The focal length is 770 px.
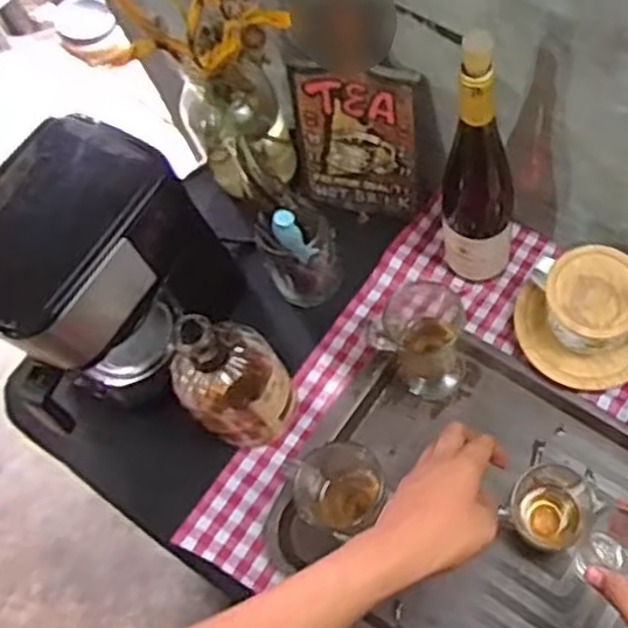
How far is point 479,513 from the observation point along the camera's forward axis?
0.538m

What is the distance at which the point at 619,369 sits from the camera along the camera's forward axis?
751 millimetres

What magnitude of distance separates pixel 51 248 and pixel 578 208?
49.2 centimetres

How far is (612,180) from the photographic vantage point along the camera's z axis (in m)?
0.695

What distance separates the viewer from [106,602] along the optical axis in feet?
4.632

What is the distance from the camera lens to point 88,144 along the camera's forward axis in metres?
0.698

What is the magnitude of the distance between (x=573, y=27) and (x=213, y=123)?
1.385ft

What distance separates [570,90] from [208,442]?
50.3 centimetres

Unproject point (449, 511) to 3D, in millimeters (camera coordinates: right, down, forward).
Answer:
(96, 136, 528)

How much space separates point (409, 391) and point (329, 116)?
30.6 cm

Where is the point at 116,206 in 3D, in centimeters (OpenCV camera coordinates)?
(-15.6, -9.1, 67.5)

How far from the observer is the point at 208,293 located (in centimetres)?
85.2

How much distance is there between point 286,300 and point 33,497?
826mm

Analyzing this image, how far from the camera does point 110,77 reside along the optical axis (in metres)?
2.042

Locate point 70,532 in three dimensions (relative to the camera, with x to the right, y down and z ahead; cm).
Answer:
(-40.5, 37.8, 147.1)

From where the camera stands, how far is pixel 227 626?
0.485m

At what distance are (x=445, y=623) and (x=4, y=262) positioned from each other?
1.633 feet

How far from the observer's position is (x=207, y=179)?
959 millimetres
